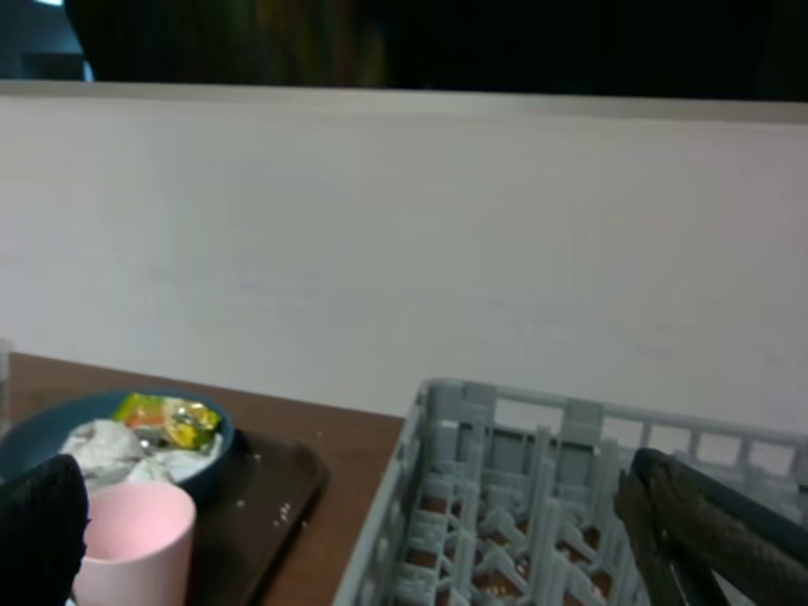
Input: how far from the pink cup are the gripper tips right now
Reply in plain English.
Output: 0.264 m from the fingertips.
